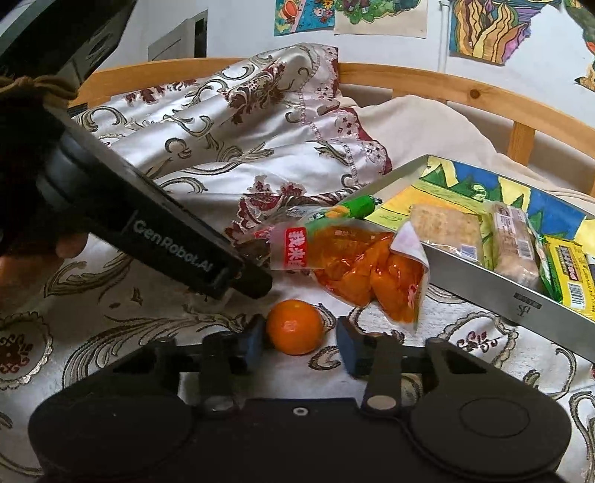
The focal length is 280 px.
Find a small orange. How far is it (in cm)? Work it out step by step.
Pixel: (295, 327)
Endpoints: (289, 299), (300, 355)
Apparent span = √((300 − 289)² + (355 − 299)²) = 57 px
Real span ≈ 3.3 cm
Distance from the camera = focal length × real span / apparent span = 280 × 3.3 / 57 = 16.2 cm
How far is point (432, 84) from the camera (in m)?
0.425
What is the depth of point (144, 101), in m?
0.340
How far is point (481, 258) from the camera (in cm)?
19.5
